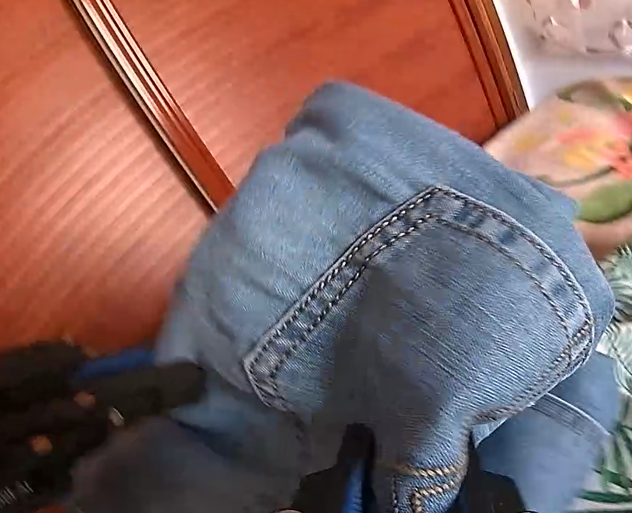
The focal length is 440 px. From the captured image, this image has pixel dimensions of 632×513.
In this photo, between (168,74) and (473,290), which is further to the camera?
(168,74)

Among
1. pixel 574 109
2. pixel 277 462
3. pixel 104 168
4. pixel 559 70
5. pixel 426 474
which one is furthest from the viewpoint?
pixel 559 70

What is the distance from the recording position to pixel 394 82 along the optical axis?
785 mm

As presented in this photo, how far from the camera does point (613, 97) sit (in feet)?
2.460

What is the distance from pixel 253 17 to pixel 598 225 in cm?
60.2

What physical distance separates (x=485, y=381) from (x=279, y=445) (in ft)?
0.224

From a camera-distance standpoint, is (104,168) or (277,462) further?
(104,168)

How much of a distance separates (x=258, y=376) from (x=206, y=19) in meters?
0.619

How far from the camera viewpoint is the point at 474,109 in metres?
0.909

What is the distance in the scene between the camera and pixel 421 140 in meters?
0.127

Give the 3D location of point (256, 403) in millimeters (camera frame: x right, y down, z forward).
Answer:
(-19, 44, 130)

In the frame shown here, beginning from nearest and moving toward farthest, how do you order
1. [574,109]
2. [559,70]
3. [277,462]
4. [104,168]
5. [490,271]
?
[490,271] → [277,462] → [104,168] → [574,109] → [559,70]

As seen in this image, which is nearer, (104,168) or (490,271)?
(490,271)

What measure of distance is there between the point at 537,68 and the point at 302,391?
6.556 feet

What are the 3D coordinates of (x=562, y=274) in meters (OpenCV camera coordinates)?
(0.061, 0.003, 0.099)

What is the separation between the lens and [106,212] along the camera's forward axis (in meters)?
0.578

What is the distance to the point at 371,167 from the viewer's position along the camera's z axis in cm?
12.5

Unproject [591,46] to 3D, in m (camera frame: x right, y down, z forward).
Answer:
(1.008, -0.891, 1.368)

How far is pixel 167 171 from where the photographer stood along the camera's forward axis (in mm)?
617

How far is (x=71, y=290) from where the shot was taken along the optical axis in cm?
56.4

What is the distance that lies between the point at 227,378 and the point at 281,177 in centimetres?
6.4

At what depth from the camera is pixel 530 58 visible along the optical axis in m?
1.647

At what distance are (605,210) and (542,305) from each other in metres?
0.585
